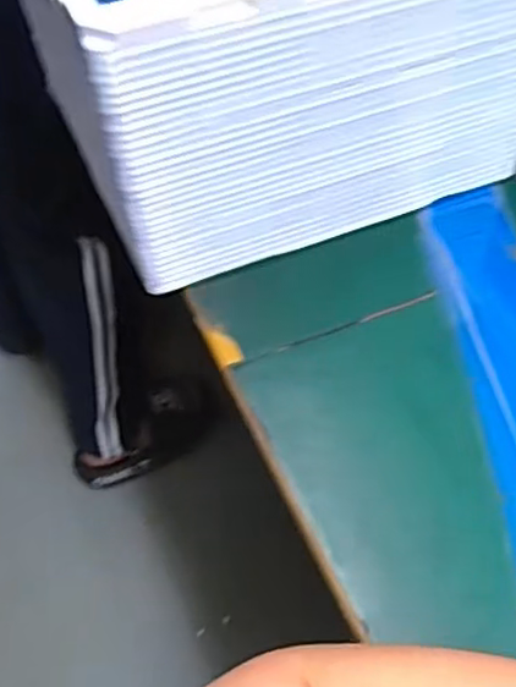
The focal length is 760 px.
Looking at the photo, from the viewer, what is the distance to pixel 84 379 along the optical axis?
1.149 metres

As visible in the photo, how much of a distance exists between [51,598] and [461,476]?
98.9 centimetres

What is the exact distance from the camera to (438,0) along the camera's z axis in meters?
0.503

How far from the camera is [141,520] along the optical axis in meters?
1.297

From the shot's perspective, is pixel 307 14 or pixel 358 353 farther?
pixel 358 353

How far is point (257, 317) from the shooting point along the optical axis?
57.0 cm

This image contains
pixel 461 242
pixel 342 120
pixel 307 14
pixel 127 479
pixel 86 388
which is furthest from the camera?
pixel 127 479

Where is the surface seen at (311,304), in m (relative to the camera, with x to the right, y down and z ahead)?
(0.042, -0.027, 0.580)

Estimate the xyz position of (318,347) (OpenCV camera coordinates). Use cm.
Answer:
(4.6, 0.5, 55.8)

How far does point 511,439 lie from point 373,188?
229 mm

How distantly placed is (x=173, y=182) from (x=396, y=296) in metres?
0.180

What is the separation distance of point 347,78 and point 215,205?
12.2 cm

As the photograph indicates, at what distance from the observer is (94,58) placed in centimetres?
44.4

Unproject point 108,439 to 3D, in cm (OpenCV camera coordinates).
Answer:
(-23.5, 15.9, 123.7)

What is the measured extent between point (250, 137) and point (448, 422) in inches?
9.10

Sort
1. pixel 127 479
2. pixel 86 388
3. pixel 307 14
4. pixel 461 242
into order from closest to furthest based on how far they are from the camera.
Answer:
1. pixel 307 14
2. pixel 461 242
3. pixel 86 388
4. pixel 127 479

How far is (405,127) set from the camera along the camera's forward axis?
573 millimetres

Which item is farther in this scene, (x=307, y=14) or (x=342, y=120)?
(x=342, y=120)

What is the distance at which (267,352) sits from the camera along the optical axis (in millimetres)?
554

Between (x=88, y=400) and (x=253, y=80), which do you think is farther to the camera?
(x=88, y=400)

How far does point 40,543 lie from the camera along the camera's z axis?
1314 millimetres

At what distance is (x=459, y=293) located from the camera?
569 millimetres

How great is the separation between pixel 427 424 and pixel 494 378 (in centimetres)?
6.1
